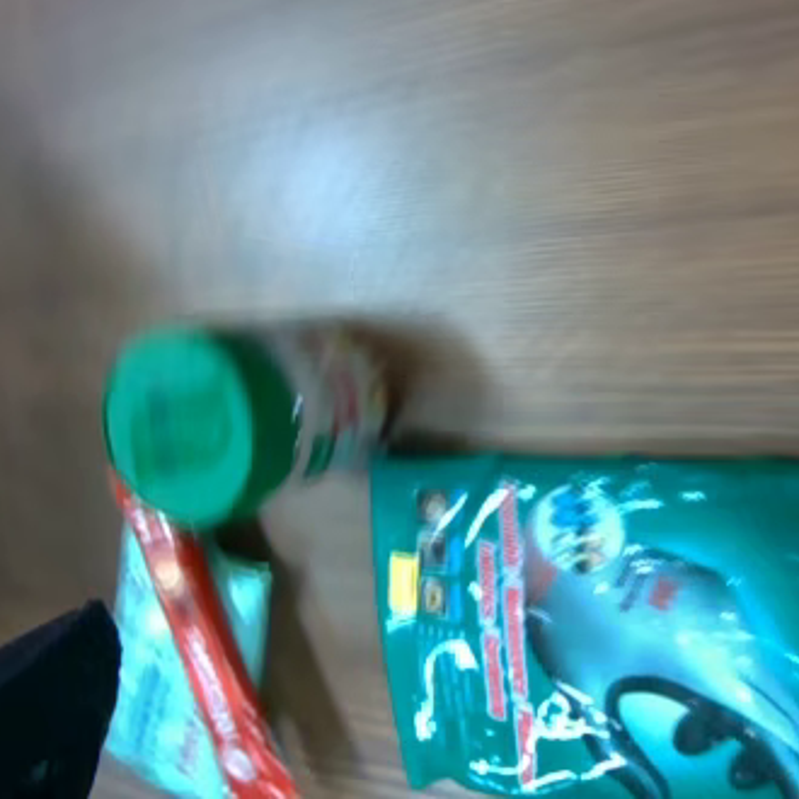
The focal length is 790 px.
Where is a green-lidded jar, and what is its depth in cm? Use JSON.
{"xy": [243, 407], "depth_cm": 24.1}
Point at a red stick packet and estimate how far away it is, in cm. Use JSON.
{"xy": [231, 705], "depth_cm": 32.3}
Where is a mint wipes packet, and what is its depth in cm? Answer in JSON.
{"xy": [640, 606], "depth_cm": 26.9}
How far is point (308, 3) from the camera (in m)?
0.32
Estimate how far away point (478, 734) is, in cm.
29.7
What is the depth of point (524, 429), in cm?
29.6
